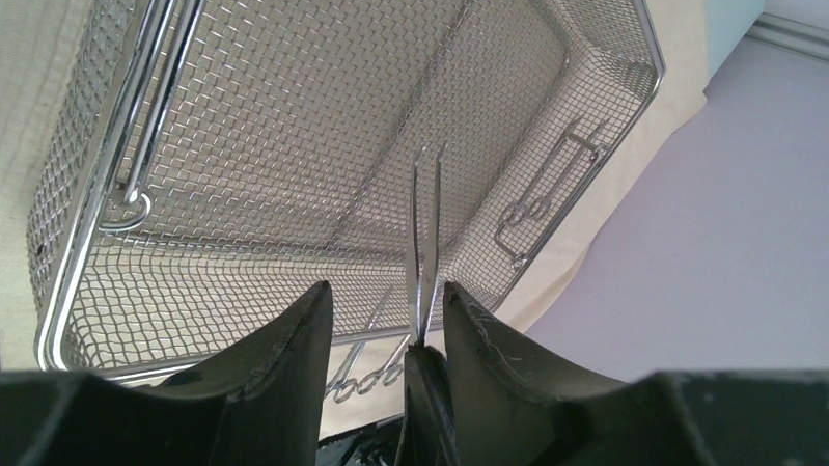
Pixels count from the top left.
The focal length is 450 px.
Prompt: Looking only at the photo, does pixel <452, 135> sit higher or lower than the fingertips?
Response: Higher.

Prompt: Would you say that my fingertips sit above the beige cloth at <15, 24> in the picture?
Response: No.

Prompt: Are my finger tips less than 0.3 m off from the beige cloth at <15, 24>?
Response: Yes.

